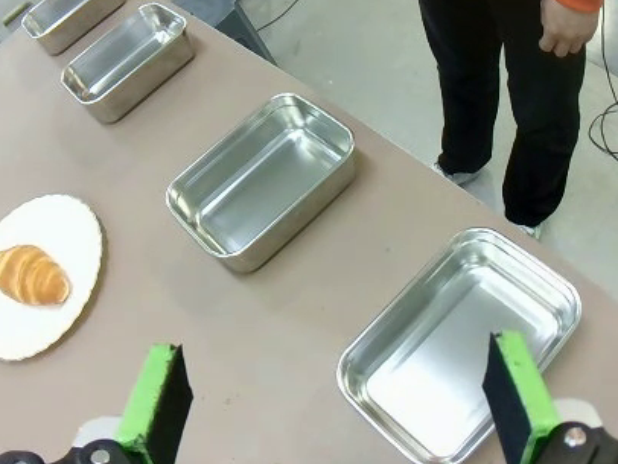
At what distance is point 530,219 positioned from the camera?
133.7 cm

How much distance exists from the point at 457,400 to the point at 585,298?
0.146 m

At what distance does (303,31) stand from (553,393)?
6.247 ft

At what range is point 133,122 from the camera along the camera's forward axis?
27.84 inches

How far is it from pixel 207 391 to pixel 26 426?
225 millimetres

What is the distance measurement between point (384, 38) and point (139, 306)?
1.647m

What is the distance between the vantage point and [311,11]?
2.118 metres

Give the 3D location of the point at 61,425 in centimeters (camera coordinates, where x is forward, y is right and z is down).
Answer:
(51.4, -25.9, 20.6)

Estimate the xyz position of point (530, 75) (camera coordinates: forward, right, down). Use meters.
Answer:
(0.915, 0.404, -0.281)

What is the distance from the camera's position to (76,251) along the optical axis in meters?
0.610

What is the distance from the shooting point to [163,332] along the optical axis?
0.540 metres

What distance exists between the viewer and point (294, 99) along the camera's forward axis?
571mm

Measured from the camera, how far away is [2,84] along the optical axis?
2.828 ft

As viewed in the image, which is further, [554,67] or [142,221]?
[554,67]

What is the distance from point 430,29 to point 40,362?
95.7 centimetres

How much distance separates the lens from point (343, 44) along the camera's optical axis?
197.2 cm

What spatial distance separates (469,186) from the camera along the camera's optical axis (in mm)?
1542

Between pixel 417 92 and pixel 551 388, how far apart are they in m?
1.483

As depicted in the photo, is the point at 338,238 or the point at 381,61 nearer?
the point at 338,238

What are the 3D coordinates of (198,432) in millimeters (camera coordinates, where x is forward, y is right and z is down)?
(480, -102, 187)

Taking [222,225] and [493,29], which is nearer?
[222,225]

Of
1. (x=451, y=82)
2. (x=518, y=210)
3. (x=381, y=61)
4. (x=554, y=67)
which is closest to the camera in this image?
(x=554, y=67)

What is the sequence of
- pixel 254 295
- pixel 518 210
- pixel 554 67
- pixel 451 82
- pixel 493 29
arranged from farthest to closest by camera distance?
pixel 518 210
pixel 451 82
pixel 493 29
pixel 554 67
pixel 254 295
